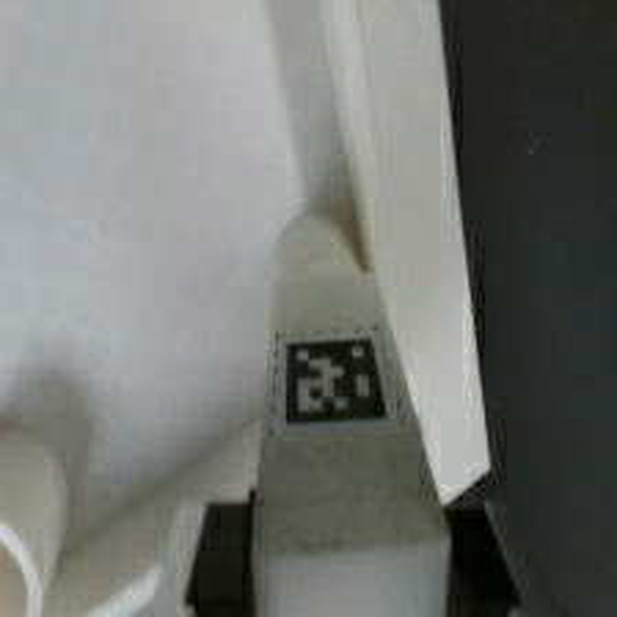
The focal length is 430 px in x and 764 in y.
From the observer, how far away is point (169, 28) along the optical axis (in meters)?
0.130

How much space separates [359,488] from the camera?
70mm

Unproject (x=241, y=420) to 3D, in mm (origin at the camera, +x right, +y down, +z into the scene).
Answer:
(-27, 24, 161)

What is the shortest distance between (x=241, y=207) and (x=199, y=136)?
1.8 cm

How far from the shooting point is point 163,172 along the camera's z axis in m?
0.139

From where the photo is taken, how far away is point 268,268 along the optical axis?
151 mm

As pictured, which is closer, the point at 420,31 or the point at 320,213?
the point at 420,31

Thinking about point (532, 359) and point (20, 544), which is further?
point (532, 359)

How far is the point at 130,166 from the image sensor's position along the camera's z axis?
13.7 centimetres

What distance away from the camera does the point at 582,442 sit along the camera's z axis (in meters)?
0.194

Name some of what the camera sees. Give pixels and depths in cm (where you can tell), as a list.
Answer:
- tabletop (139,221): 14.1 cm
- leg (337,387)

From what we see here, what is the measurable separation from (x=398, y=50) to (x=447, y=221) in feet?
0.106

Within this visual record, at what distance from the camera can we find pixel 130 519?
15.5 cm

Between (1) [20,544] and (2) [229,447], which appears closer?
(1) [20,544]

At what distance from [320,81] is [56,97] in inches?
3.13

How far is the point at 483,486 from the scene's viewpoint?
19.0 cm

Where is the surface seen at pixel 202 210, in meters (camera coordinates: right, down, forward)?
(-0.036, -0.017, 0.143)

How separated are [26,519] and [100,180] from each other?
0.063 m
